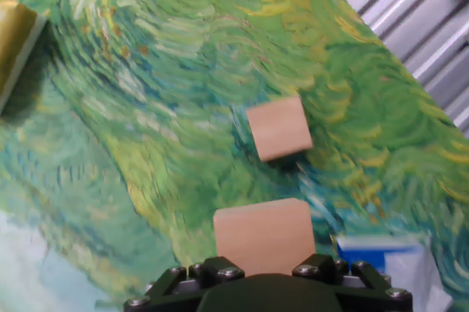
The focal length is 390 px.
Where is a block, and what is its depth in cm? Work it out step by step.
Position in the image: (281, 134)
Edges: (272, 102), (287, 155)
Span in pixels = sqrt((287 - 272)^2 + (155 - 102)^2) = 55 px
Actual span ≈ 6.1 cm
Distance = focal length * actual span / span in pixels = 390 * 6.1 / 55 = 43.3 cm
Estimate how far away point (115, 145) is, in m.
0.494
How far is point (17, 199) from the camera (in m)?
0.491
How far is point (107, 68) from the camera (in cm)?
49.0
